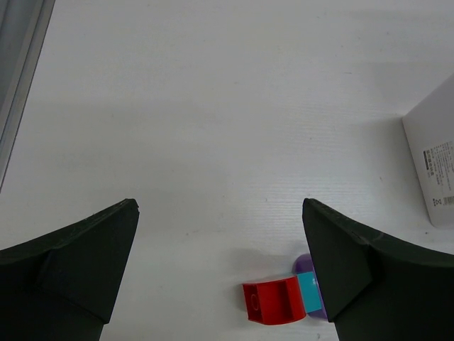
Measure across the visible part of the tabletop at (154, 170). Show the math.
True size ~ 45.9 cm
Edge pixels: (7, 170), (414, 170)
Size in the image = 414 - 7 = 407 px
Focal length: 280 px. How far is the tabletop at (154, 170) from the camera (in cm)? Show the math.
Depth = focal length * true size / size in the image = 280 * 45.9 / 407 = 31.6 cm
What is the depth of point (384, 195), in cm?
31.3
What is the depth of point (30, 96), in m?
0.324
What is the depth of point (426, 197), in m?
0.309
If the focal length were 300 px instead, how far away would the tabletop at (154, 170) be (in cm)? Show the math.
Depth = focal length * true size / size in the image = 300 * 45.9 / 407 = 33.8 cm
